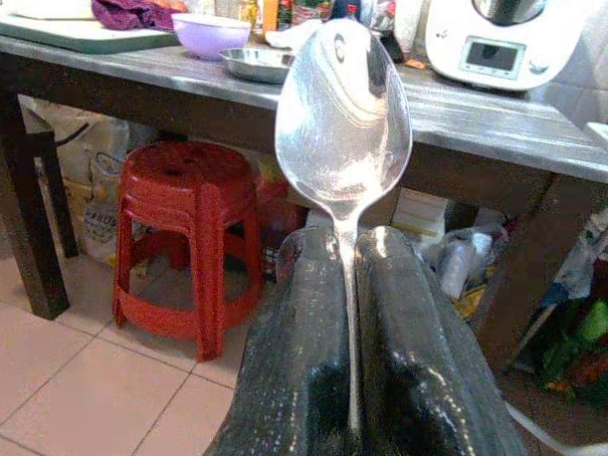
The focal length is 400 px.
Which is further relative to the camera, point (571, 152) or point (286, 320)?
point (571, 152)

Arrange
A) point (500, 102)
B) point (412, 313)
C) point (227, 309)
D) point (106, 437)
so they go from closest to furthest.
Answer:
point (412, 313)
point (500, 102)
point (106, 437)
point (227, 309)

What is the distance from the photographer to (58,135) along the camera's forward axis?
127.2 cm

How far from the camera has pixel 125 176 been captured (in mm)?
881

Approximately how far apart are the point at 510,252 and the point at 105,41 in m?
0.721

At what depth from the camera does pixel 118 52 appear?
0.687 meters

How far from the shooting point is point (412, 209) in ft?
3.597

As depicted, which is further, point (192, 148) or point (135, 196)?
point (192, 148)

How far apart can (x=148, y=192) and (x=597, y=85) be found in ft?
3.688

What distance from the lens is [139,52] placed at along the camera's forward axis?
717mm

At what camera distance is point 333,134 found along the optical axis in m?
0.120

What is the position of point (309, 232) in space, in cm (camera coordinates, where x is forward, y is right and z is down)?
(9.3, 0.1, 0.1)

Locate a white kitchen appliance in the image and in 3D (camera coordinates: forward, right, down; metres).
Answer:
(503, 36), at (0.815, 0.406, -0.391)

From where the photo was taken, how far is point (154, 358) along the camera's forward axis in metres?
1.015

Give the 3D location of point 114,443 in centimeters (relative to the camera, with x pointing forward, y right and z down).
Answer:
(84.1, -39.3, 44.8)

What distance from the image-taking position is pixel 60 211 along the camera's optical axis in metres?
1.196

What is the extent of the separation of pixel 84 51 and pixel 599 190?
770mm

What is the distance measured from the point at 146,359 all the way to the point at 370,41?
3.451ft
